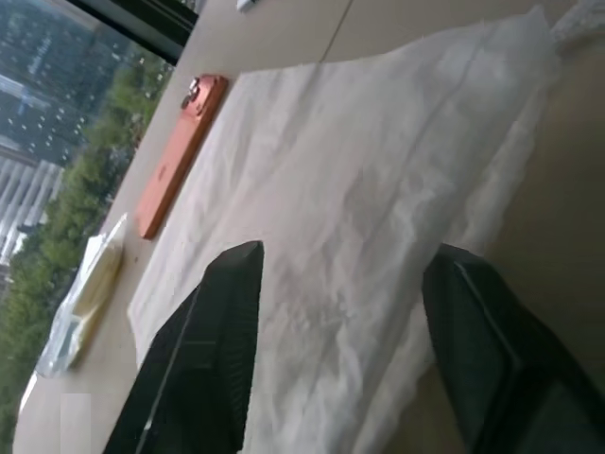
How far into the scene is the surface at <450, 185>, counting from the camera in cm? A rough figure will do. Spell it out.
Nine centimetres.

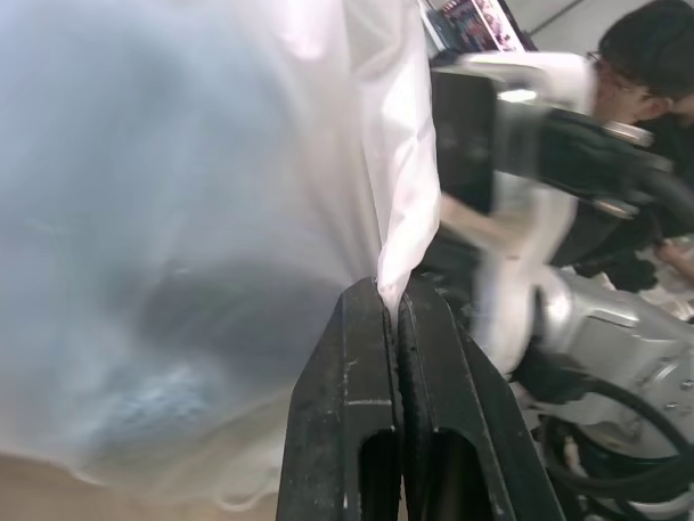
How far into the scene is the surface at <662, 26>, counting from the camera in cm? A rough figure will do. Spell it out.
Ninety-one centimetres.

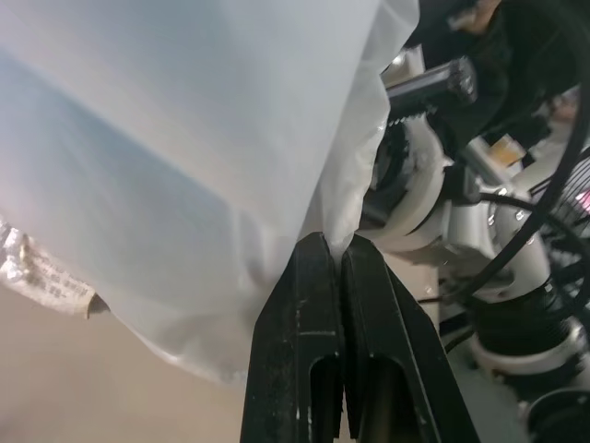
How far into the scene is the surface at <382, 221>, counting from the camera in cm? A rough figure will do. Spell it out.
Seventeen centimetres.

